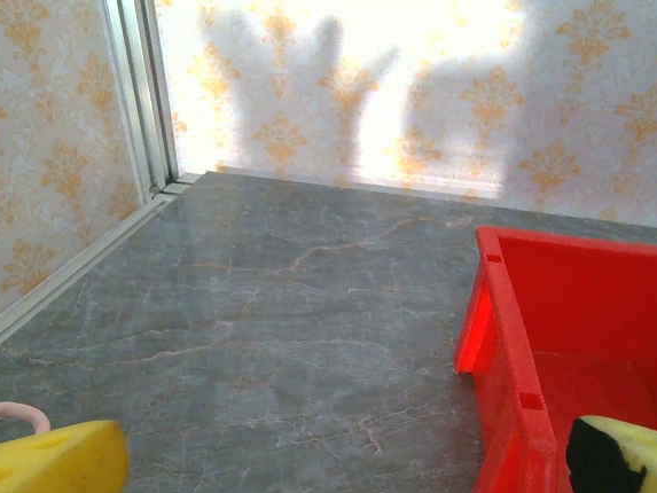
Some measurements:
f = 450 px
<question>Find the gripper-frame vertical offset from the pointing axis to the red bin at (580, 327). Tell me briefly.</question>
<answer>It's 70 mm down.</answer>
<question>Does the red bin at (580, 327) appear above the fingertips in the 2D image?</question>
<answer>Yes.</answer>
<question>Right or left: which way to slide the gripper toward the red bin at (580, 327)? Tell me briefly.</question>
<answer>Going by the photo, right.</answer>
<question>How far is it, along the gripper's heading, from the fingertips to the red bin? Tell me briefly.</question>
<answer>I'd say 158 mm.</answer>
